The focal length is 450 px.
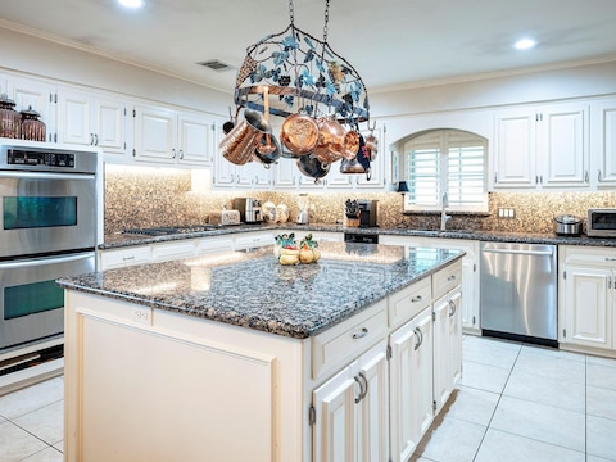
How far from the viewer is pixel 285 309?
158cm

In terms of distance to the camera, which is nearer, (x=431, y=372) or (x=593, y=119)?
(x=431, y=372)

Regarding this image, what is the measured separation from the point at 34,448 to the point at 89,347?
93cm

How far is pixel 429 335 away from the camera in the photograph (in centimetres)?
244

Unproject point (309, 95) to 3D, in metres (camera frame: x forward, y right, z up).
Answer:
(2.11, 0.01, 0.64)

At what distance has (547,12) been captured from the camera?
3.03 m

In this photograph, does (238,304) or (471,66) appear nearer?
(238,304)

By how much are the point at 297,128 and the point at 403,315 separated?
3.38 feet

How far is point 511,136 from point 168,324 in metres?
3.95

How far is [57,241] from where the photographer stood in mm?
3273

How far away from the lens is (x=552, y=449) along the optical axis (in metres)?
2.45

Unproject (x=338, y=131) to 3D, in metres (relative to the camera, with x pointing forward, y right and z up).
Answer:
(2.37, 0.16, 0.53)

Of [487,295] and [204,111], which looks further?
[204,111]

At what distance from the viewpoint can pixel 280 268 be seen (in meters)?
2.45

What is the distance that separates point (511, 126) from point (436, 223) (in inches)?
51.9

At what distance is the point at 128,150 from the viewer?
14.0 feet

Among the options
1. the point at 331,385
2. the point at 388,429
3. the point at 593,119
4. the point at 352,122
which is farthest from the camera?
the point at 593,119

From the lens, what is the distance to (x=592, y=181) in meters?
4.07

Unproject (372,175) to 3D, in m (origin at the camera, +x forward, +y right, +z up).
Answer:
(5.36, 0.78, 0.67)

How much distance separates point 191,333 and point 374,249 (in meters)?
1.74

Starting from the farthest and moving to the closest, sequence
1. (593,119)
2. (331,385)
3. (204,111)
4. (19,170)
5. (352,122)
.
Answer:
(204,111)
(593,119)
(19,170)
(352,122)
(331,385)

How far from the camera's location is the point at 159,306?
1.72 meters

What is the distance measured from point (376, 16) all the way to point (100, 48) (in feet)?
7.80
